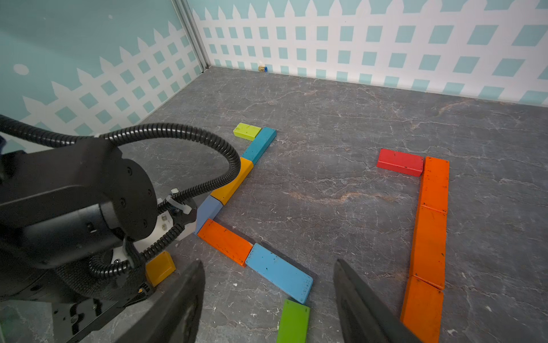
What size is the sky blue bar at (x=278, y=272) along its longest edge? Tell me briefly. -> Approximately 9 centimetres.
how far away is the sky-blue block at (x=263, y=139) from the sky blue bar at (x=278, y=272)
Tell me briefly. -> Around 23 centimetres, point to point.
